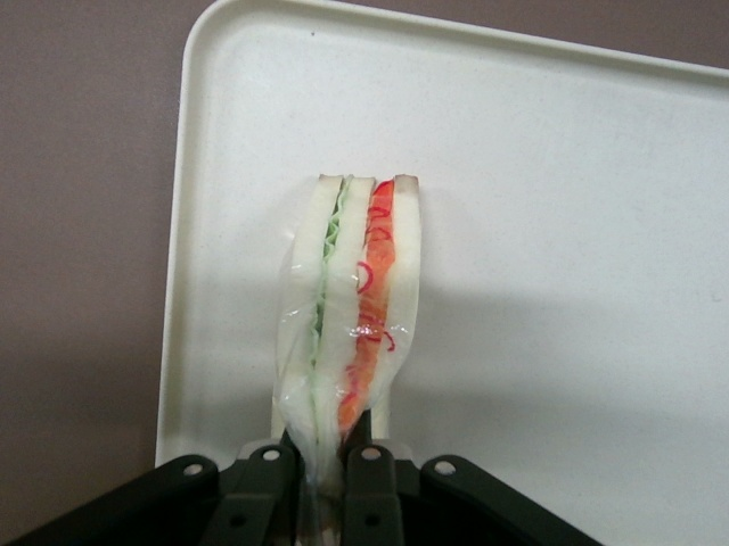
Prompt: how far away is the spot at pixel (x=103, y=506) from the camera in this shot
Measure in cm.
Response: It's about 9.6 cm away.

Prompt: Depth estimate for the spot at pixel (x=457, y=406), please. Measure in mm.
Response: 233 mm or so.

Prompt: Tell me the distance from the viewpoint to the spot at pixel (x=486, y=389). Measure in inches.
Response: It's 9.2 in away.

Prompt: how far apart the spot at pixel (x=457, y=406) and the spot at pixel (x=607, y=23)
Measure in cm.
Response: Best guess: 20.4 cm.

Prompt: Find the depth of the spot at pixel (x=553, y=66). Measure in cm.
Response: Approximately 21.1 cm.

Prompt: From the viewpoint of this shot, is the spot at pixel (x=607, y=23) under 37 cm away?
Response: yes

